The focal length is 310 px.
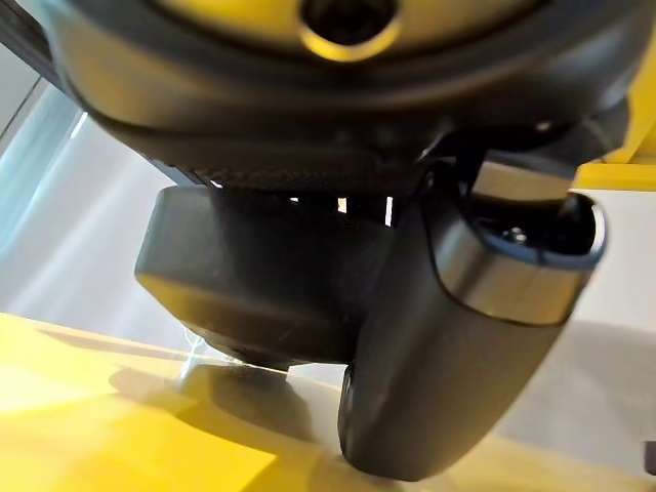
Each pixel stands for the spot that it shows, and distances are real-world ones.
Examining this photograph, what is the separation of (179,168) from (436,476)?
4.11 inches

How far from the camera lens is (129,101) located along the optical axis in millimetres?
54

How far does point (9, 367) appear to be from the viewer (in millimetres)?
113

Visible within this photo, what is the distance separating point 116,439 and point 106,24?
0.302ft

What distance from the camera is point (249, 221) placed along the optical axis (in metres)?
0.086

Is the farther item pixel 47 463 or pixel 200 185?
pixel 200 185

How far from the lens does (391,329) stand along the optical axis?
66mm

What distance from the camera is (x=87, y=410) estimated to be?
3.55 inches

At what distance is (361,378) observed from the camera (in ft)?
0.252

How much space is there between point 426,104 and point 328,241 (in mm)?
46

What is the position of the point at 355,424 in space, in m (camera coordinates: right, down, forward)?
(0.003, 0.044, 0.083)

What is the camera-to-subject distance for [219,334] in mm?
96

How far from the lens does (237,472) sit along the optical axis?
71 millimetres

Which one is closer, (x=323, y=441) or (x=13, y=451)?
(x=13, y=451)

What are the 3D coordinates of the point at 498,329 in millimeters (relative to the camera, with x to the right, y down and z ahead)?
(28, 13, 56)

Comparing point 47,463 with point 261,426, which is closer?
point 47,463

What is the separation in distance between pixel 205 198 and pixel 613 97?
90 mm

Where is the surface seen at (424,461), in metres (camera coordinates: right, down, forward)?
(0.021, 0.052, 0.080)

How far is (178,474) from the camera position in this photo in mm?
69

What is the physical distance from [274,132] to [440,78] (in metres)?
0.028

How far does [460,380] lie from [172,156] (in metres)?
0.073
